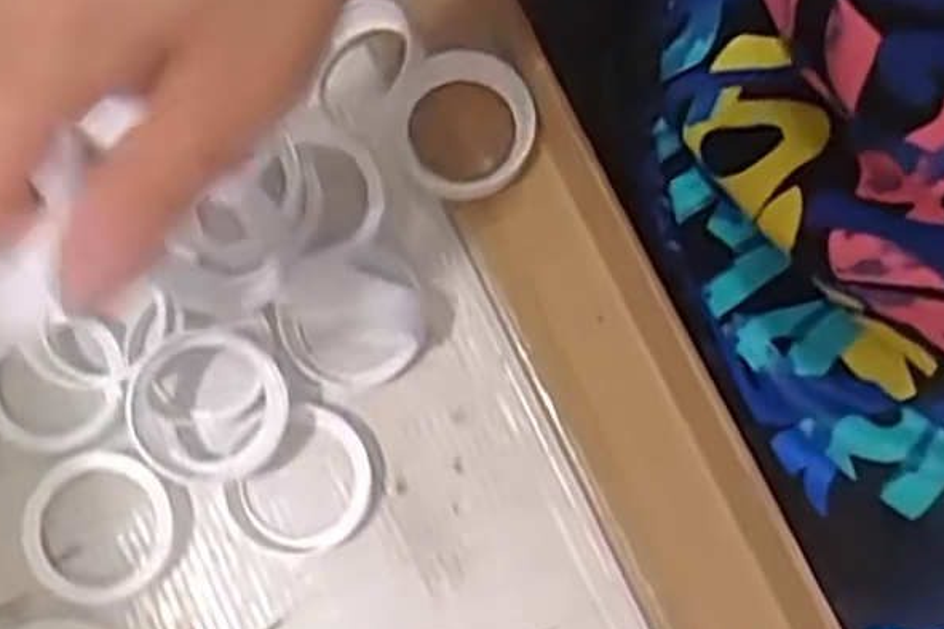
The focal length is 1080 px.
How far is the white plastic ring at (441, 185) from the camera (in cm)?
40.7
